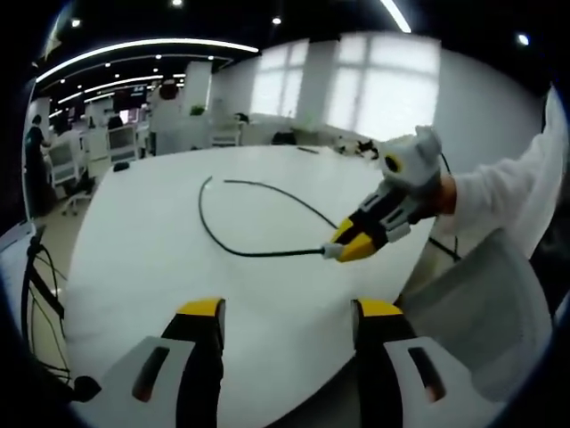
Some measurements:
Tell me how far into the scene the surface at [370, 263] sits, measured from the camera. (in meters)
0.389 meters.

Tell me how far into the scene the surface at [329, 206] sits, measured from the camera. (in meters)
0.608 meters.

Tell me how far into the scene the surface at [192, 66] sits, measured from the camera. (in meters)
3.451 meters.

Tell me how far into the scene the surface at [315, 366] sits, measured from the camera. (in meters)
0.188 meters.

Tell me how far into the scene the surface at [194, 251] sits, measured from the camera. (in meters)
0.339 meters.

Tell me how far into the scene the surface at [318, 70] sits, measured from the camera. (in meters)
2.411 meters.

